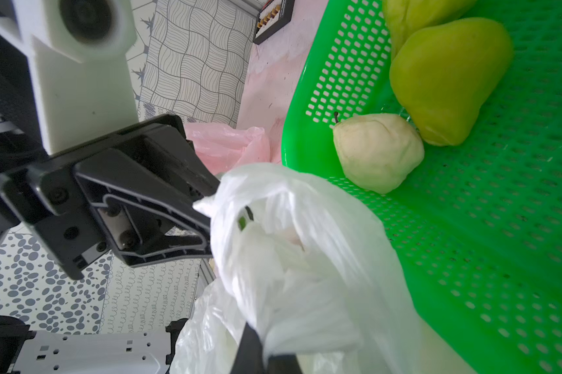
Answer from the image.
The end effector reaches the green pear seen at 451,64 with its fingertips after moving 0.132 m right, 0.090 m up and 0.113 m forward.
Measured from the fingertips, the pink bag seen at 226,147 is 0.325 m away.
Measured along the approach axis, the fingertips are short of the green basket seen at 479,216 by 0.087 m.
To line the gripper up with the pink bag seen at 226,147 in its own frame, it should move 0.066 m left and 0.029 m down.
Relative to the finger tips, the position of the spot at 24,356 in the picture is lower.
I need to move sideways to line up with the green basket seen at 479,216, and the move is 0.175 m right.
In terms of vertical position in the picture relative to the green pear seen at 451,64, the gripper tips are further down.
